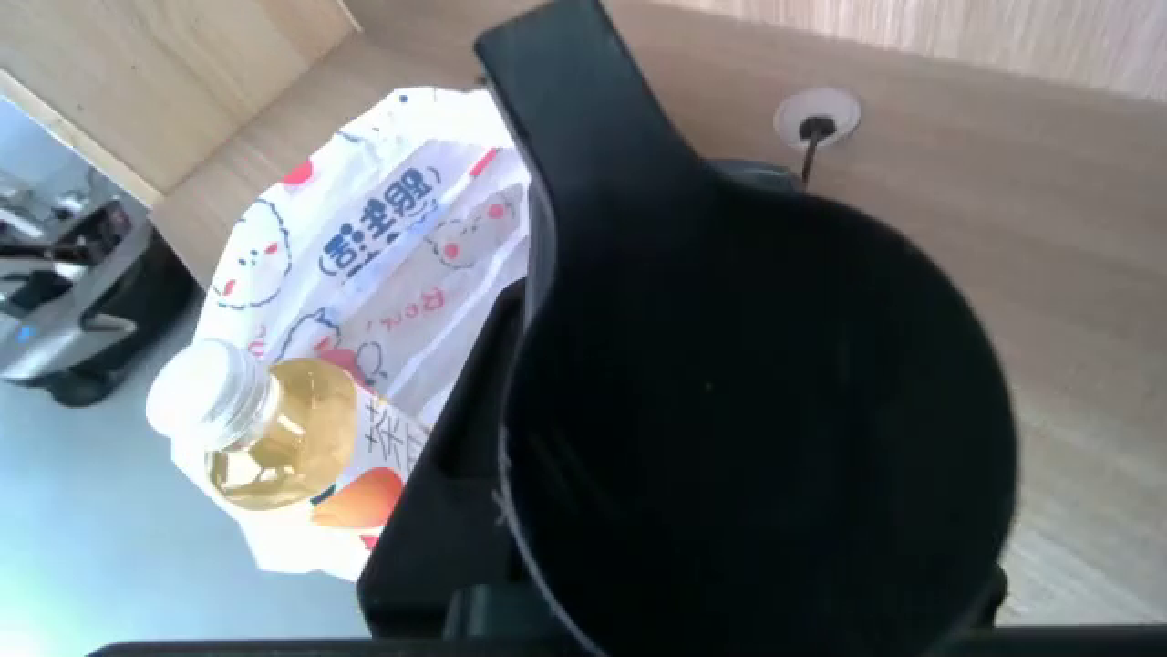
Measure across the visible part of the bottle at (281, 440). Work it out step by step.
True span: about 6.1 cm
Edges: (268, 508), (297, 359)
Span in pixels = sqrt((297 - 268)^2 + (508 - 359)^2) = 152 px
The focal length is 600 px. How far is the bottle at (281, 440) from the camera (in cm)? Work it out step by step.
Distance = focal length * true span / span in pixels = 600 * 6.1 / 152 = 24.1 cm
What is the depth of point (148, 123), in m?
0.628
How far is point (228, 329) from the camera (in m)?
0.355
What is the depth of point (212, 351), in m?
0.219
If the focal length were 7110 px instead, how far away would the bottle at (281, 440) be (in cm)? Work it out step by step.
Distance = focal length * true span / span in pixels = 7110 * 6.1 / 152 = 285.3 cm
